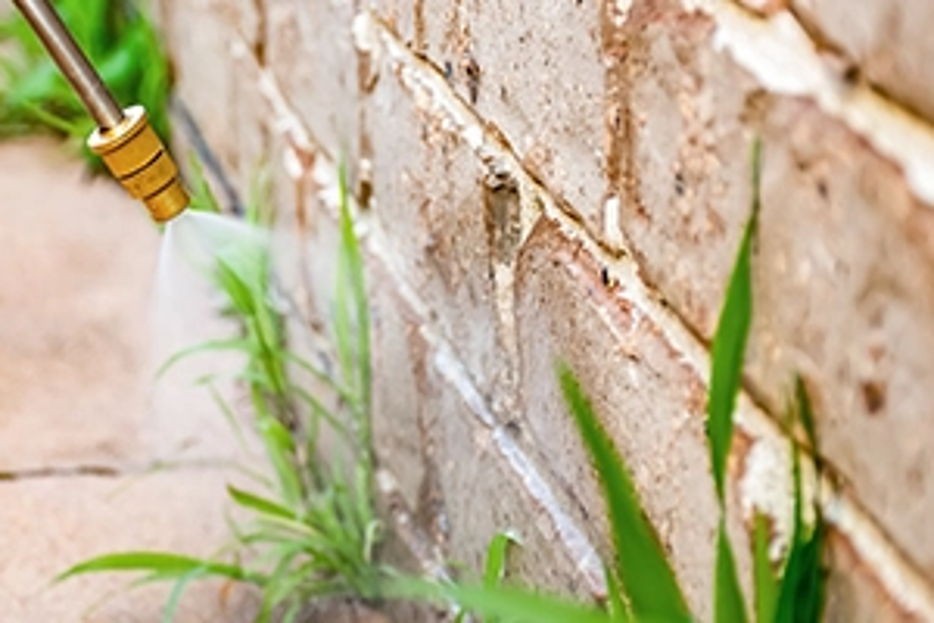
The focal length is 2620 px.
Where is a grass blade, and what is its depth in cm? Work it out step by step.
Location: (733, 341)
Edge pixels: (720, 506), (761, 144)
Apparent size = √((761 - 720)² + (506 - 144)²) = 364 px
True size ≈ 9.2 cm
Depth = focal length · true size / apparent size = 2620 · 9.2 / 364 = 66.2 cm
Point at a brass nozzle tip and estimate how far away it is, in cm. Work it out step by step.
Location: (141, 163)
Edge pixels: (116, 126), (179, 213)
Apparent size = √((179 - 116)² + (213 - 126)²) = 107 px
True size ≈ 3.6 cm
Depth = focal length · true size / apparent size = 2620 · 3.6 / 107 = 88.1 cm
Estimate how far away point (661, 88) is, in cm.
71.8
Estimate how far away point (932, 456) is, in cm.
60.8
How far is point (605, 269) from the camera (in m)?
0.78
